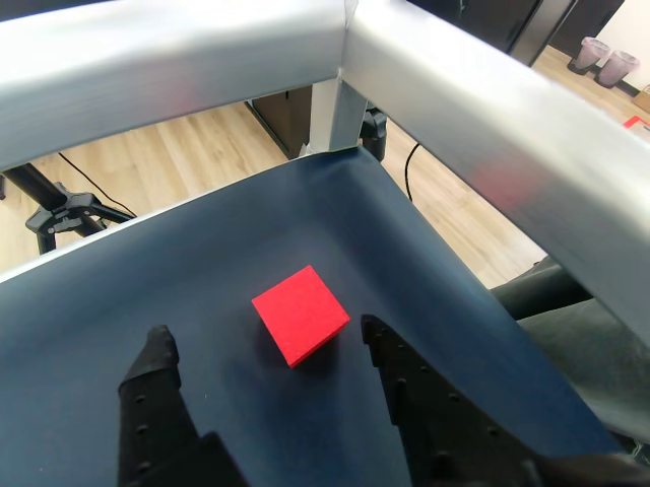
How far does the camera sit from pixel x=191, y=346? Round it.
15 cm
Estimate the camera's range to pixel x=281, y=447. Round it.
13 cm
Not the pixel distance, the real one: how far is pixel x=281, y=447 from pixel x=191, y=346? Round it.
8 cm
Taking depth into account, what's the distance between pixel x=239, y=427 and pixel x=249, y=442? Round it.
1 cm
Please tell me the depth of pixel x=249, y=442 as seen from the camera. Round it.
13 cm
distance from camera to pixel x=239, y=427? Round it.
13 cm
